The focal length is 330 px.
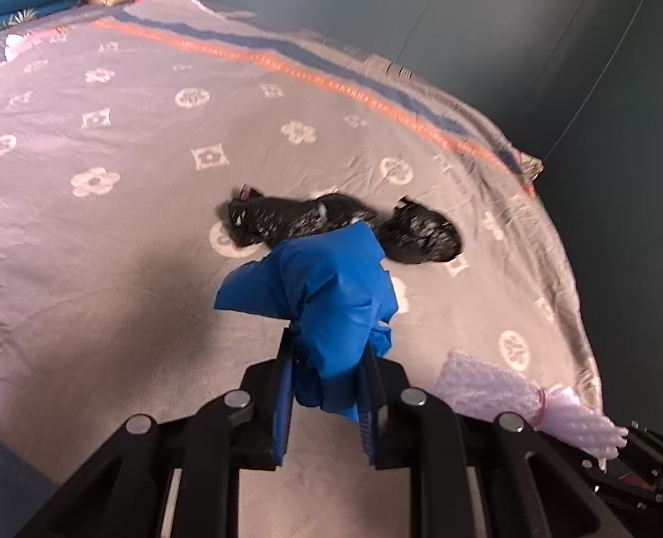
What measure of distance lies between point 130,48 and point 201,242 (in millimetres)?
454

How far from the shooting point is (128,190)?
23.8 centimetres

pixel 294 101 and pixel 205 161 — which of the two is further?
pixel 294 101

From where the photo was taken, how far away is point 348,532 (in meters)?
0.139

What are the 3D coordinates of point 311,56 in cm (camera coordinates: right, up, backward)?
(-3.8, 43.2, -55.4)

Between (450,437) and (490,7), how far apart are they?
1614 mm

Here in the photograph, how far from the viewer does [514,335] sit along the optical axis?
0.307 metres

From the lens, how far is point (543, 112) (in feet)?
3.821

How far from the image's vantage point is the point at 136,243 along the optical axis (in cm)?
21.1

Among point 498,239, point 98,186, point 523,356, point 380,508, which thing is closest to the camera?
point 380,508

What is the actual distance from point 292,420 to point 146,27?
29.73 inches

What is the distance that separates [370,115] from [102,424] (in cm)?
53.0

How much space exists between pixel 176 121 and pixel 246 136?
8.7cm

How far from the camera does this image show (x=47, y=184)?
199mm

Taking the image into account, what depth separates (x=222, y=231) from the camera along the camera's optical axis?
0.831 feet

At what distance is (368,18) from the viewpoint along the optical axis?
1.140 meters

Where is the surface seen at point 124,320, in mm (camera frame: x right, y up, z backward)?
(-130, -34, -173)

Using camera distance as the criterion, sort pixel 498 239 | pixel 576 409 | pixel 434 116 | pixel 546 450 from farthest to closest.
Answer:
pixel 434 116 > pixel 498 239 > pixel 576 409 > pixel 546 450

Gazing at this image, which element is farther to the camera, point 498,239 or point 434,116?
point 434,116

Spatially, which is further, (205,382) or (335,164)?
(335,164)

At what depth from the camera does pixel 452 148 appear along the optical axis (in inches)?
21.36

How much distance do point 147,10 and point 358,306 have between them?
86.3 centimetres

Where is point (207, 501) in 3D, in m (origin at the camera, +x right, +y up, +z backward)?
(-0.022, -0.044, -0.045)
